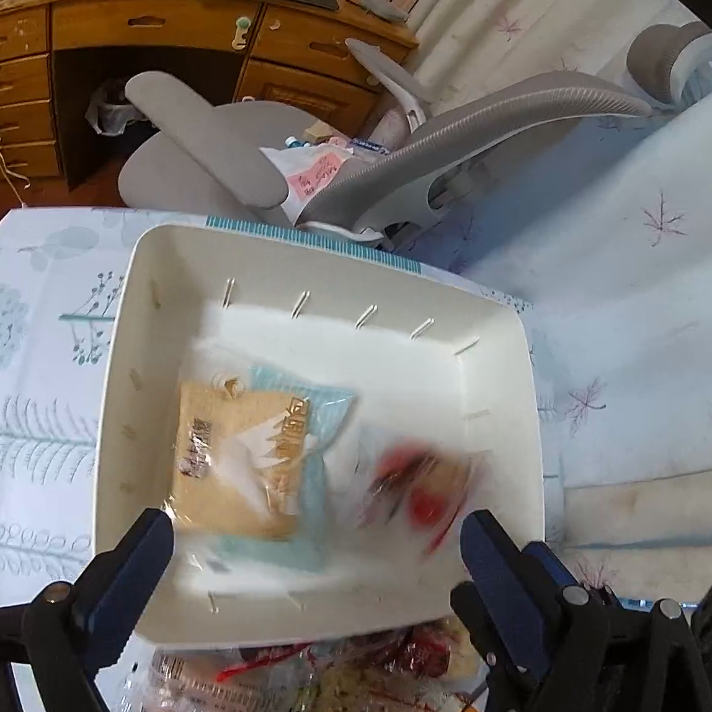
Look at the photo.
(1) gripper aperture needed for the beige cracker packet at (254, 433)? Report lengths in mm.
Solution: 86
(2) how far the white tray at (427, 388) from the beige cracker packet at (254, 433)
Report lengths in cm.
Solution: 18.0
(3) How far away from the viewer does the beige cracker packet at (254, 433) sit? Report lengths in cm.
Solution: 25.7
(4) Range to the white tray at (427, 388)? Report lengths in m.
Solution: 0.355
